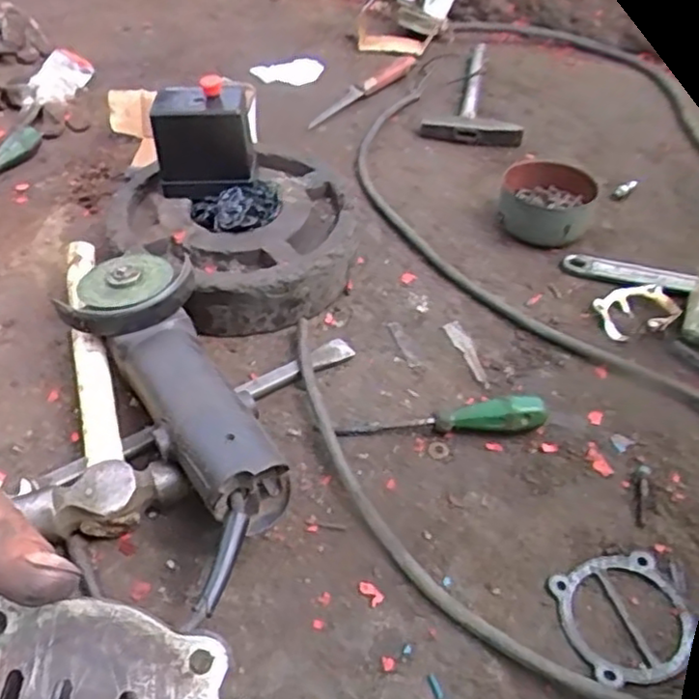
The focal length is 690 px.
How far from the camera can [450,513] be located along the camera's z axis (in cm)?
51.9

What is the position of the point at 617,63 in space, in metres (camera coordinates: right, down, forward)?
(0.521, -0.557, 1.338)

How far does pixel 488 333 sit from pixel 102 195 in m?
0.469

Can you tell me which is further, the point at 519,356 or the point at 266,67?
the point at 266,67

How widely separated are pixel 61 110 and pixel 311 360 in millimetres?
577

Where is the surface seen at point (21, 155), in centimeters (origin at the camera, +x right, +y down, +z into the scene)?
(-39.4, -23.3, 82.5)

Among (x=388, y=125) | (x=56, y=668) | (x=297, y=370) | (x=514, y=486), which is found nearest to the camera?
(x=56, y=668)

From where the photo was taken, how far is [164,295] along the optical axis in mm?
545

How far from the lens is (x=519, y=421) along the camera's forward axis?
0.562 metres

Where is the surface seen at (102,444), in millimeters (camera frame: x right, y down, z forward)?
(-183, 70, 508)

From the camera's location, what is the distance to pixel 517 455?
1.855ft

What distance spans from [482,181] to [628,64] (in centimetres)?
72.9

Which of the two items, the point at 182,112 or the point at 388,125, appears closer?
the point at 182,112

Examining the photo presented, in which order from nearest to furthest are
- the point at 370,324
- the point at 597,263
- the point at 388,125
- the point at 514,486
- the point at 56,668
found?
1. the point at 56,668
2. the point at 514,486
3. the point at 370,324
4. the point at 597,263
5. the point at 388,125

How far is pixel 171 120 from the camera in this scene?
0.637m

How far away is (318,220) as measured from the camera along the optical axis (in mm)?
685

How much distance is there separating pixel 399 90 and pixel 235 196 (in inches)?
17.10

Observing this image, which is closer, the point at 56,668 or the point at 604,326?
the point at 56,668

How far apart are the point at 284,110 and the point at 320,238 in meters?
0.425

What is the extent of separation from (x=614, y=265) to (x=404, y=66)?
443 mm

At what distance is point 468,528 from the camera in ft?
1.674

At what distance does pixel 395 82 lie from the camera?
97.9cm

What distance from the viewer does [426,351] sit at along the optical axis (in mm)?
641
